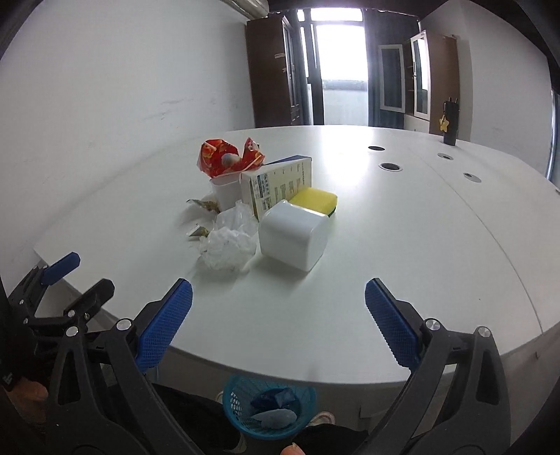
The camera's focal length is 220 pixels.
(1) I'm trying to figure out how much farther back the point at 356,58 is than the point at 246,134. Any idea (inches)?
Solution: 56.5
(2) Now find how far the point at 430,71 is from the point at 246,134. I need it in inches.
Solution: 81.7
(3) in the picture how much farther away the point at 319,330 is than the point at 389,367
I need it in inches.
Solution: 1.7
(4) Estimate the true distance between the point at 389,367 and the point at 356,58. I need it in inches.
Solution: 144.7
